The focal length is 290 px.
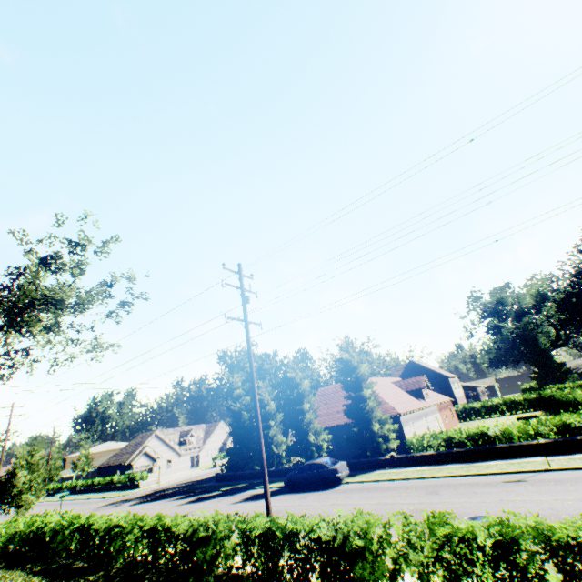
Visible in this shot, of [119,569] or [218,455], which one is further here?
[218,455]

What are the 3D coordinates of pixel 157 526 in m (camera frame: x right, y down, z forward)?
(-5.28, 9.32, 11.53)

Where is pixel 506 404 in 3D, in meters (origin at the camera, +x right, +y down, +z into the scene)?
(31.85, 16.77, 43.09)

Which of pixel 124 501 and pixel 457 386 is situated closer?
pixel 124 501

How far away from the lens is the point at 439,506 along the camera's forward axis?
12.6 meters

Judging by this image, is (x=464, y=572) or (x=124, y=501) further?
(x=124, y=501)

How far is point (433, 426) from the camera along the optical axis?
32.8 meters

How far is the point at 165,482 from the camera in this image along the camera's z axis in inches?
1594

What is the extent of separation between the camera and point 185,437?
5728cm

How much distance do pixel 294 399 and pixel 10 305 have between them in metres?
23.0

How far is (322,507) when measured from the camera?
15.5 metres

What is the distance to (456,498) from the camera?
42.8 ft

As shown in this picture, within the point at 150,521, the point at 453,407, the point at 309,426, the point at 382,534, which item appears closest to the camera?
the point at 382,534

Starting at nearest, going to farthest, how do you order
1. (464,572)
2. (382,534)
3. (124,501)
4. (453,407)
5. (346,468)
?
(464,572), (382,534), (346,468), (124,501), (453,407)

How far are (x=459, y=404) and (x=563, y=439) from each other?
37725 millimetres

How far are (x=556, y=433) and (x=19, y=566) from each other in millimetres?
30841

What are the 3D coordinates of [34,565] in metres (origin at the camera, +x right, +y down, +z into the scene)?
(-13.36, 14.26, 15.13)

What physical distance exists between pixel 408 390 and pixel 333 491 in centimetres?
2135

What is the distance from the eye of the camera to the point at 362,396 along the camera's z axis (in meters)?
25.6

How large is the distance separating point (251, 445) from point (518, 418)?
24663 millimetres

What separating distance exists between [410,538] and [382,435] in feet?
61.9

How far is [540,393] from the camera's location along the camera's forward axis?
41219 mm

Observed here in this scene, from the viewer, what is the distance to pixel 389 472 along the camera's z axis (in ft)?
66.2
